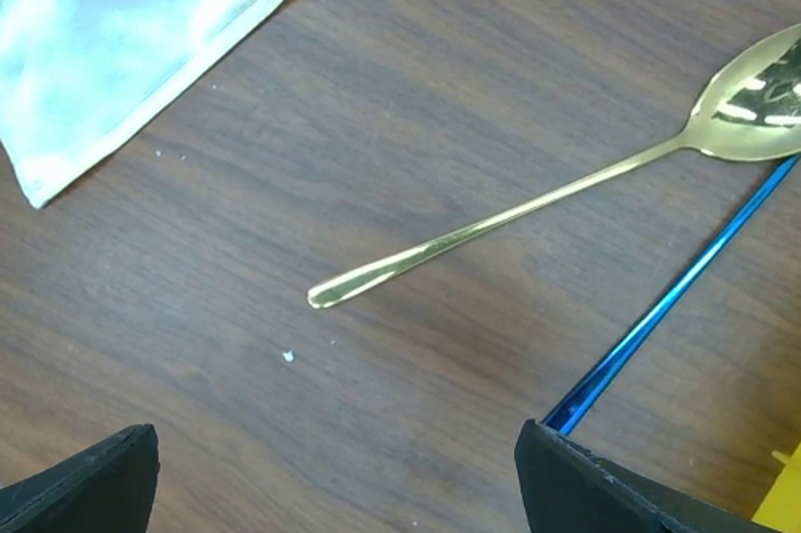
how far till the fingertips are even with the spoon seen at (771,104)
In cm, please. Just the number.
11.7
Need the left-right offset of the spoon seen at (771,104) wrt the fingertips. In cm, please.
right by 14.5
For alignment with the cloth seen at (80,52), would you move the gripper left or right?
left
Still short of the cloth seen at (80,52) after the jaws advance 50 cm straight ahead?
No
